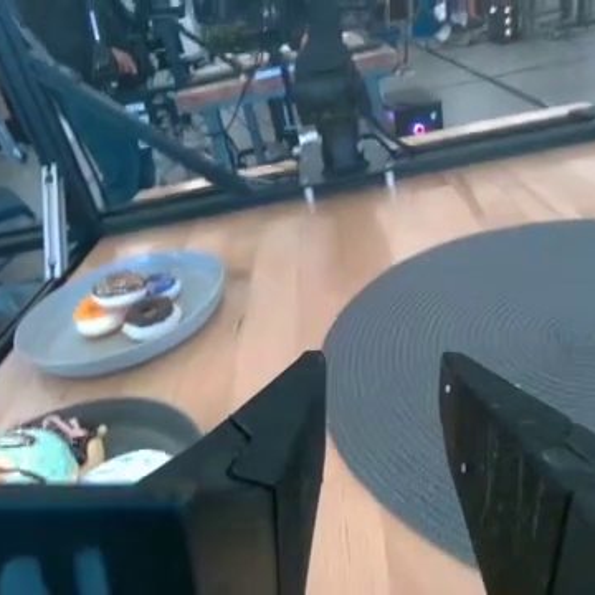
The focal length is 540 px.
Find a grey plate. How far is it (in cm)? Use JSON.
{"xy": [70, 356], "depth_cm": 46.6}
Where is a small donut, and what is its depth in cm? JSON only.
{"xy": [96, 321], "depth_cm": 47.5}
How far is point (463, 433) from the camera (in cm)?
9.2
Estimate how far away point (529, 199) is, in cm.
57.6
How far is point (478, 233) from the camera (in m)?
0.522
